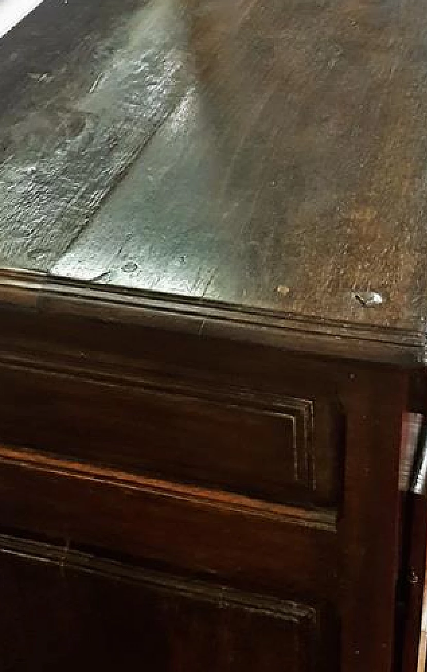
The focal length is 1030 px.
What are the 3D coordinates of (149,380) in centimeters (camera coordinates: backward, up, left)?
(-72, -3, 5)

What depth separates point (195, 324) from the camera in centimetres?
65

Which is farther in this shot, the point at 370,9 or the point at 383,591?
the point at 370,9

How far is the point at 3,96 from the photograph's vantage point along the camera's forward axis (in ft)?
3.04

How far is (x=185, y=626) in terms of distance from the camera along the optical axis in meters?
0.88

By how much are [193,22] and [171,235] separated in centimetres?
39

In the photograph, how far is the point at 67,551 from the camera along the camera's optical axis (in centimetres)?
88

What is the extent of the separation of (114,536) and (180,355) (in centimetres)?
23

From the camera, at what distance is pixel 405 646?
2.73 feet

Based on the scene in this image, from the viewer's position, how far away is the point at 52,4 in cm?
109

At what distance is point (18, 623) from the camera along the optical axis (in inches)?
37.6

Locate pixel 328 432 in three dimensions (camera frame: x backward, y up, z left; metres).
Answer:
(-0.70, -0.07, -0.08)

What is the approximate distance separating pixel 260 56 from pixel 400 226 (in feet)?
1.04

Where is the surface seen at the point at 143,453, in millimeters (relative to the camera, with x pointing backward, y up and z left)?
(-774, -89, 52)

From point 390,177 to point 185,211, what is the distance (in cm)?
16

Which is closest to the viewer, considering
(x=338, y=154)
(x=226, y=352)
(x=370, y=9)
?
(x=226, y=352)

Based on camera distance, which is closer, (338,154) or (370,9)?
(338,154)

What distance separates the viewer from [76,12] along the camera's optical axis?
107 centimetres

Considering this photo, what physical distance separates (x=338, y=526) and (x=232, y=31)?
0.51 meters

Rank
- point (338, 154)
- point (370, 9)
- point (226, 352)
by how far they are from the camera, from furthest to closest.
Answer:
1. point (370, 9)
2. point (338, 154)
3. point (226, 352)

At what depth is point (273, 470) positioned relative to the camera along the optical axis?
0.74m

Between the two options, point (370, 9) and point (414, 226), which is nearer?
point (414, 226)

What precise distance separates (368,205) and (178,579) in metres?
0.35
